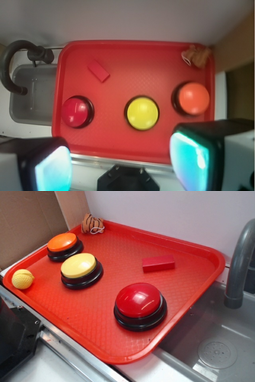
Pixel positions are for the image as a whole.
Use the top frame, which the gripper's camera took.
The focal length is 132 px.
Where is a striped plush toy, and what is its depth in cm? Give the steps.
Pixel: (195, 56)
Edge pixels: (181, 52), (208, 58)
Size in pixels = sqrt((208 - 181)^2 + (58 - 52)^2) = 28 px
Real size ≈ 6.4 cm
Distance = focal length * real size / size in pixels = 132 * 6.4 / 28 = 30.2 cm
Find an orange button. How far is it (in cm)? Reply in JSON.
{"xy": [193, 98], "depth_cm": 29.2}
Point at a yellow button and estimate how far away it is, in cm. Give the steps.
Pixel: (142, 112)
Edge pixels: (129, 100), (154, 125)
Size in pixels = sqrt((154 - 129)^2 + (125 - 100)^2) = 35 px
Real size ≈ 8.1 cm
Distance = focal length * real size / size in pixels = 132 * 8.1 / 35 = 30.5 cm
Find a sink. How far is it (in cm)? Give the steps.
Pixel: (32, 96)
Edge pixels: (29, 123), (34, 66)
Size in pixels = sqrt((34 - 29)^2 + (123 - 66)^2) = 57 px
Real size ≈ 16.7 cm
Distance = focal length * real size / size in pixels = 132 * 16.7 / 57 = 38.7 cm
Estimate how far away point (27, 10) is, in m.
0.249
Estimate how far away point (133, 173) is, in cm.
31.0
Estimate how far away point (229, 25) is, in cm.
23.8
